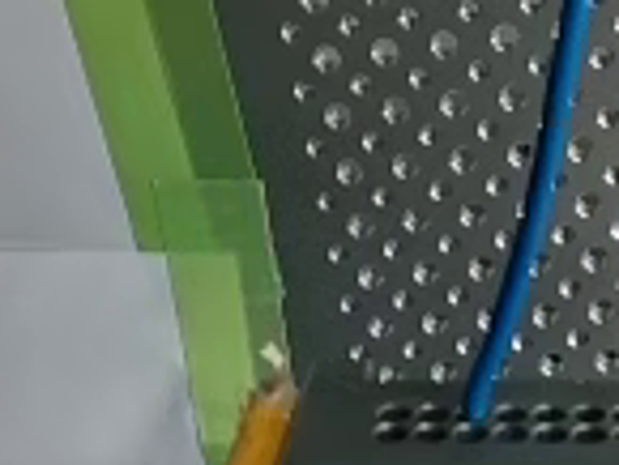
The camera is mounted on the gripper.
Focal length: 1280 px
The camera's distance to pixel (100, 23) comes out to 44cm.
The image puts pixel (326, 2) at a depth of 42cm.
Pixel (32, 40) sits 45cm from the camera.
